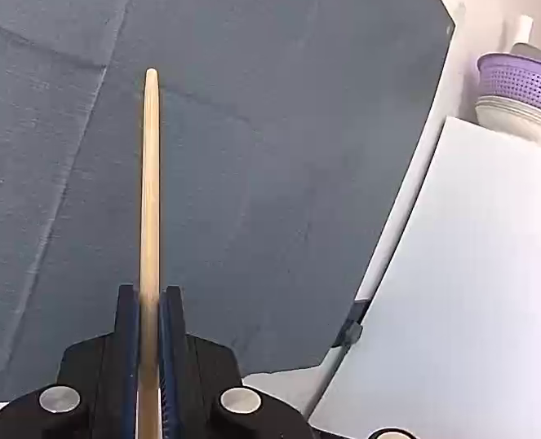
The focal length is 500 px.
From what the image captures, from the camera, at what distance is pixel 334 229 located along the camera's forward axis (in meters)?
0.682

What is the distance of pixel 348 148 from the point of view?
0.626 meters

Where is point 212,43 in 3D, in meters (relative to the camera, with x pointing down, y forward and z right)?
(-0.144, 0.394, -0.044)

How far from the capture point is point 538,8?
48.55 inches

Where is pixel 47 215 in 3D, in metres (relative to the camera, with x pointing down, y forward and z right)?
(-0.002, 0.338, -0.160)

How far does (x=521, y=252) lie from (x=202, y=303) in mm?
539

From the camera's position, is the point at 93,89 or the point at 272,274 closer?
the point at 93,89

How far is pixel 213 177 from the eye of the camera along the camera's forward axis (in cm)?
45.5

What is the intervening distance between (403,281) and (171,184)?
56.8 cm

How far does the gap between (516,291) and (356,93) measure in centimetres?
43.2

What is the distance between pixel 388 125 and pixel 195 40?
0.387 meters

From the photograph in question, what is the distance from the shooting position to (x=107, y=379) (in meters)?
0.086

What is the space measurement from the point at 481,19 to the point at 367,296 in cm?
56.1

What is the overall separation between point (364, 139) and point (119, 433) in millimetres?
613

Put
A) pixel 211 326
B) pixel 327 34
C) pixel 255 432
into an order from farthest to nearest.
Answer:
pixel 211 326
pixel 327 34
pixel 255 432

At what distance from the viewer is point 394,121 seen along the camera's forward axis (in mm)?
704

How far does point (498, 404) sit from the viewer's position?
0.735 metres

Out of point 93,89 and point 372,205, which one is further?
point 372,205

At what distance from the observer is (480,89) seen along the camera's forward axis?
846 mm

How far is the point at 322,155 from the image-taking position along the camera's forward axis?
585mm

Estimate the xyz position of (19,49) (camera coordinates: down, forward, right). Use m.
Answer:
(-0.107, 0.272, -0.153)

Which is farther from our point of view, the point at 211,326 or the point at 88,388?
the point at 211,326

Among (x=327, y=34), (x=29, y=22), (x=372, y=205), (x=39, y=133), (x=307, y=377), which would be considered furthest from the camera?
(x=307, y=377)
